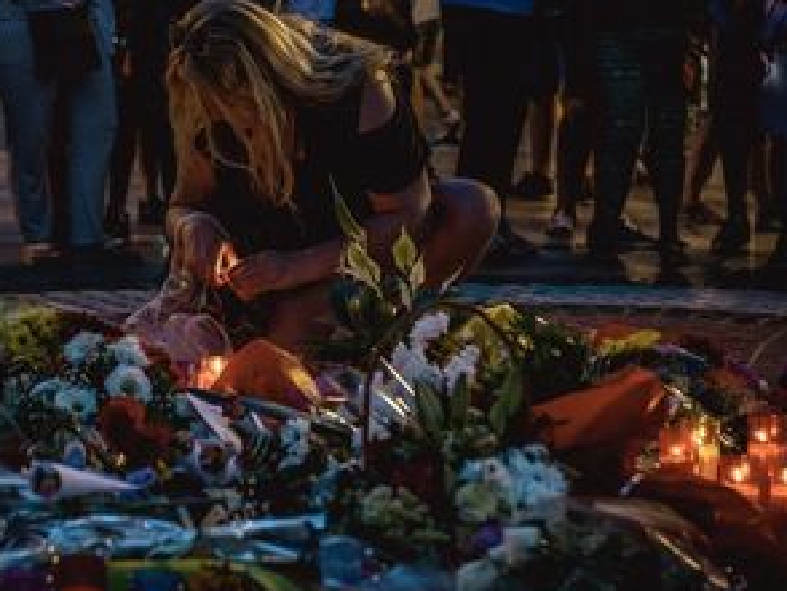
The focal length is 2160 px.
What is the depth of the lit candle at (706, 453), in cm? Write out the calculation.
Edges: (704, 427), (709, 478)
Real size ≈ 10.7 cm
Size in the image = √((709 − 704)² + (478 − 427)²) = 51 px
Depth = focal length × real size / size in the image = 2160 × 10.7 / 51 = 453.2 cm
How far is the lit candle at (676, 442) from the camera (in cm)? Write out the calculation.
Edges: (676, 424), (676, 464)
Real size ≈ 8.5 cm
Size in the image = 464 − 424 = 40 px
Depth = focal length × real size / size in the image = 2160 × 8.5 / 40 = 459.0 cm
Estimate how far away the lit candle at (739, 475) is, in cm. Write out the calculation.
Edges: (746, 456), (746, 498)
Real size ≈ 8.7 cm
Size in the image = 498 − 456 = 42 px
Depth = focal length × real size / size in the image = 2160 × 8.7 / 42 = 447.4 cm
